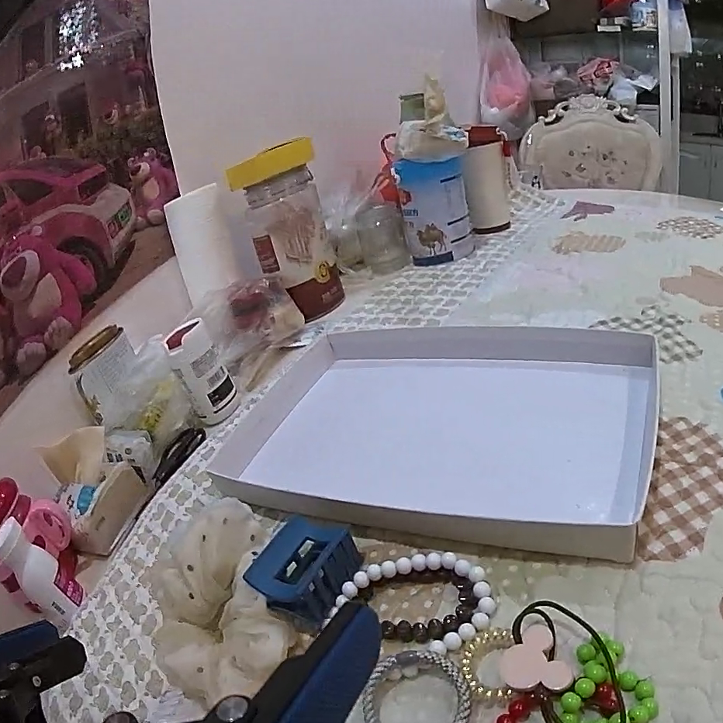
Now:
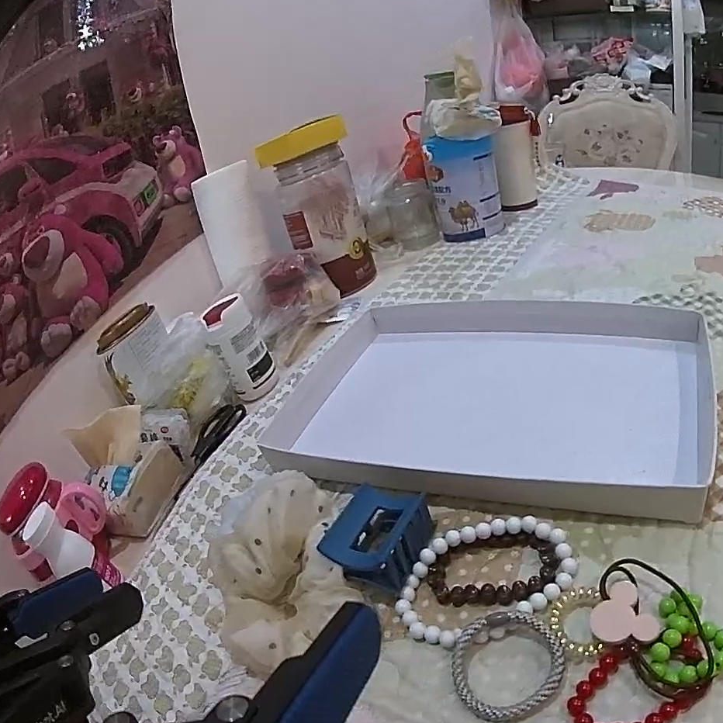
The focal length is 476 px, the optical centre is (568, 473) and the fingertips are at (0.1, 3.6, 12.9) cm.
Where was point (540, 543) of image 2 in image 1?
[460, 580]
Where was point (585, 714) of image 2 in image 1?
out of view
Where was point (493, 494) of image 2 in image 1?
[421, 528]
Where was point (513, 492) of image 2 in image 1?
[439, 527]
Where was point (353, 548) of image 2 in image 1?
[278, 578]
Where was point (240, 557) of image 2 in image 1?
[174, 582]
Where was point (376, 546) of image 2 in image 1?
[302, 577]
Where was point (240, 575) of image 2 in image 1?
[176, 599]
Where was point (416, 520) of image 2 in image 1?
[339, 553]
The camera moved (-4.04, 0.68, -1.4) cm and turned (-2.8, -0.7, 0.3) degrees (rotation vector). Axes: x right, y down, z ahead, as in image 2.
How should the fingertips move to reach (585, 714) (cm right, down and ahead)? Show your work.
Match in image 1: out of view, so can't triangulate
Depth ≈ 20.5 cm
Right of the camera ≈ 0.8 cm
Down from the camera ≈ 11.5 cm
From the fingertips = (right, down, depth) - fingertips = (0.8, 11.5, 20.5) - (0.1, 3.6, 12.9) = (0.7, 7.9, 7.6) cm
Would closing now pinch that exact spot? no
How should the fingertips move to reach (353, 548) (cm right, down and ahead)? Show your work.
Match in image 1: (278, 578)
Lens distortion: too large to triangulate
Depth ≈ 25.6 cm
Right of the camera ≈ -12.6 cm
Down from the camera ≈ 4.4 cm
From the fingertips = (right, down, depth) - fingertips = (-12.6, 4.4, 25.6) - (0.1, 3.6, 12.9) = (-12.7, 0.8, 12.7) cm
Would closing now pinch that exact spot? no
